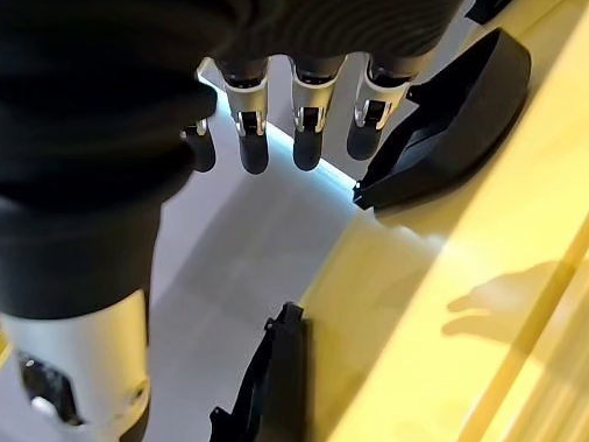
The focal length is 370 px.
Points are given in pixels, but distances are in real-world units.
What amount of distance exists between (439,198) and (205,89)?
0.271 meters

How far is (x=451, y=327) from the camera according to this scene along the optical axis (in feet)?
0.587

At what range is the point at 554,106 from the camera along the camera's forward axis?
0.215m

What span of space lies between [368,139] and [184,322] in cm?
70.6

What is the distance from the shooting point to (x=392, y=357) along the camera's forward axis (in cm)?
21.5

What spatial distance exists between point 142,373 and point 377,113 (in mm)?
121

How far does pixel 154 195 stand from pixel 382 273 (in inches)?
11.11

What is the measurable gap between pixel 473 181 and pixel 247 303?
1.995 ft

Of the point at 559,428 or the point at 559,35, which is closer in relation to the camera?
the point at 559,428

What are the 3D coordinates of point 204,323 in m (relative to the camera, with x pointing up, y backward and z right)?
(-0.217, -0.772, -0.191)

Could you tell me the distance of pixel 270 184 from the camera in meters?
0.807

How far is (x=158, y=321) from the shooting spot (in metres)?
0.761

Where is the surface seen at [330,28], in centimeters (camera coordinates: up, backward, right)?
(4.0, -7.7, 0.7)

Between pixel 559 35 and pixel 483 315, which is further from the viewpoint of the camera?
pixel 559 35

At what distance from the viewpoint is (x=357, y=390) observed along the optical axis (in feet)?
0.767

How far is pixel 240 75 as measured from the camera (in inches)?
5.44

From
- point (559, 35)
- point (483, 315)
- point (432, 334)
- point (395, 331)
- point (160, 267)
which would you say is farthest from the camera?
point (160, 267)

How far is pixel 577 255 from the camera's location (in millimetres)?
138

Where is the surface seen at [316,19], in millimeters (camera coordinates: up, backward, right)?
(40, -74, 4)

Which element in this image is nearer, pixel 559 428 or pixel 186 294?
pixel 559 428

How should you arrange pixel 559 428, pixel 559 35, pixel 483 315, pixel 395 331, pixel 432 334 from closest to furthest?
pixel 559 428 < pixel 483 315 < pixel 432 334 < pixel 395 331 < pixel 559 35

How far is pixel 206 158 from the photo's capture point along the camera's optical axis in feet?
0.510

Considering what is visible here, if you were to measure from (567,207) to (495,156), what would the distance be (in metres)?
0.107
